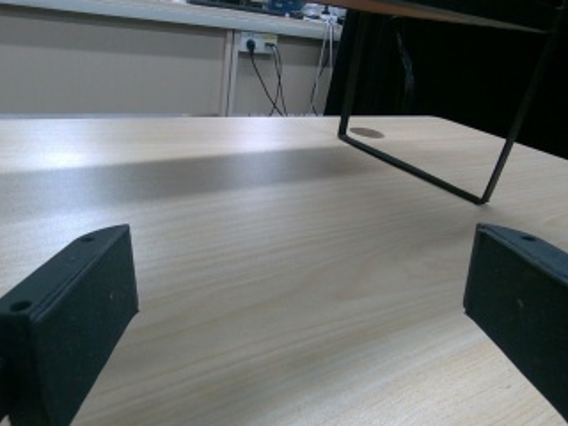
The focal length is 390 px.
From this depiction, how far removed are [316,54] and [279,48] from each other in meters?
0.18

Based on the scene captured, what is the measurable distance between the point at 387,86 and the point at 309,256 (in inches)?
52.13

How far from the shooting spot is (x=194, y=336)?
188 millimetres

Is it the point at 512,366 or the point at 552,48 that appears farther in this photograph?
the point at 552,48

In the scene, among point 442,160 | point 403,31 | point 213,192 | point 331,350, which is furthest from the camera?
point 403,31

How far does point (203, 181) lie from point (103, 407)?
0.758ft

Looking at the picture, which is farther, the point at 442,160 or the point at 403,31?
the point at 403,31

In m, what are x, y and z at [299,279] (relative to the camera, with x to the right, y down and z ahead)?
(0.009, 0.042, 0.242)

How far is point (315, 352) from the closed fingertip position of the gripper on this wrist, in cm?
9.9

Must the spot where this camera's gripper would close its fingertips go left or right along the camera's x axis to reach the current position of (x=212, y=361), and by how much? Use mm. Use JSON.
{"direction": "left", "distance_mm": 38}

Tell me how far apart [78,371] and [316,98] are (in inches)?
69.22

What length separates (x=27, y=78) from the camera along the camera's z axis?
1.17m

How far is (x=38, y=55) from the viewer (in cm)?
115.7

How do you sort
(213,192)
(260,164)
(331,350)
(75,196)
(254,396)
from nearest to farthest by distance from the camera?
(254,396) → (331,350) → (75,196) → (213,192) → (260,164)

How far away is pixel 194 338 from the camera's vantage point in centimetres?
18.6

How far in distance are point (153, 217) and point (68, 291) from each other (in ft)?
0.74

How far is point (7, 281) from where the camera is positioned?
0.656ft

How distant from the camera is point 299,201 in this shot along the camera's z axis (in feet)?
1.13

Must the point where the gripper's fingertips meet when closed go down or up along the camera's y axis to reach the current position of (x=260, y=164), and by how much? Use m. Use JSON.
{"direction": "up", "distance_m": 0.060}

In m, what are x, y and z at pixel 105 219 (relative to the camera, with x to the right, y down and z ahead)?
(-0.127, 0.004, 0.270)

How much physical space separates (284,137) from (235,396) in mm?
405

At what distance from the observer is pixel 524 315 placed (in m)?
0.08

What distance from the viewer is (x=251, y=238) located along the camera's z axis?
27.7 centimetres

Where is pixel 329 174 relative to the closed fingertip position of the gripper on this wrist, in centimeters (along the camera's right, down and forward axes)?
(4.3, -4.9, 30.4)

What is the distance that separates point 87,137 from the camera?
0.41 meters

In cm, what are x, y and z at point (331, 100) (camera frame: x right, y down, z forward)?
(20.0, -48.4, 166.6)

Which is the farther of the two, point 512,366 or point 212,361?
point 512,366
